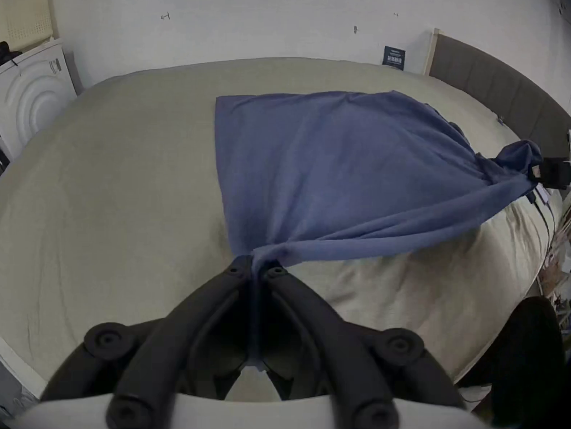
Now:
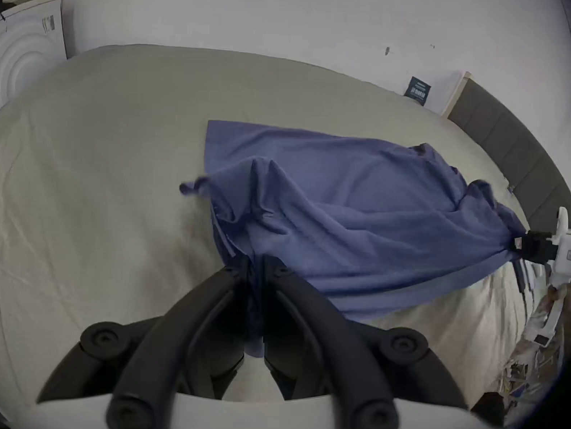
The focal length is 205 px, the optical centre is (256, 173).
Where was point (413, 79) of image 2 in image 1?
[386, 48]
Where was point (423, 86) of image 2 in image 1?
[397, 52]
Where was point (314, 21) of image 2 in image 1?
[282, 19]
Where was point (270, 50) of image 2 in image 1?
[252, 53]
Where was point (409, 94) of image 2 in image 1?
[386, 62]
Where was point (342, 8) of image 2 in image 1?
[304, 2]
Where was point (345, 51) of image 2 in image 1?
[317, 39]
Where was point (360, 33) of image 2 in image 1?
[326, 19]
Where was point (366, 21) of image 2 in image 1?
[329, 7]
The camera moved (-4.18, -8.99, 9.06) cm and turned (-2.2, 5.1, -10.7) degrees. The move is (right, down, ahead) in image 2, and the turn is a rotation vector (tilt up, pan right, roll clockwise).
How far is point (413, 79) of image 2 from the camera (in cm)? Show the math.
In image 1: (386, 48)
Lens distortion: too large to triangulate
Estimated depth ≈ 74.1 cm
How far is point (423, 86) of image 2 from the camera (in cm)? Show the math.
In image 1: (397, 52)
Lens distortion: too large to triangulate
Estimated depth ≈ 75.9 cm
